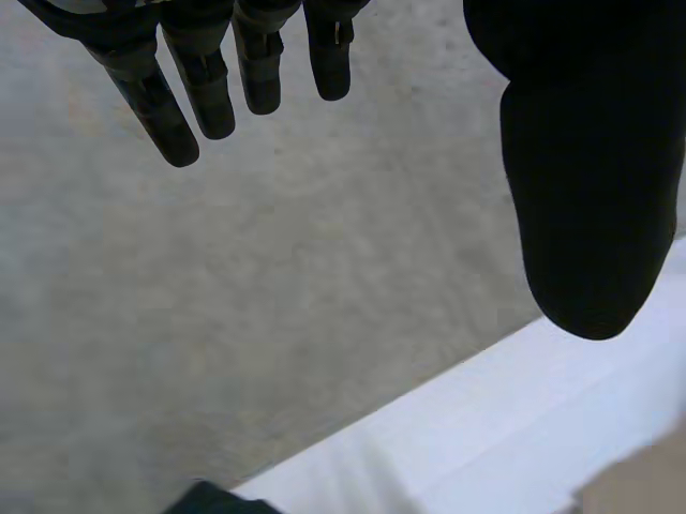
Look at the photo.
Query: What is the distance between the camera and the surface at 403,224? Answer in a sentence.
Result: The surface at 403,224 is at a depth of 491 millimeters.
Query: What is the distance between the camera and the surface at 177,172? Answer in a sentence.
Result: The surface at 177,172 is at a depth of 446 millimeters.
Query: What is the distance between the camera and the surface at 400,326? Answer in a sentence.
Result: The surface at 400,326 is at a depth of 491 millimeters.
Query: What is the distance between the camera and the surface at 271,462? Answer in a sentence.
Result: The surface at 271,462 is at a depth of 463 millimeters.
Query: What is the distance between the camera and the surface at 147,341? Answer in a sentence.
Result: The surface at 147,341 is at a depth of 440 millimeters.
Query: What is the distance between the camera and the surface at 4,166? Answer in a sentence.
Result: The surface at 4,166 is at a depth of 417 millimeters.
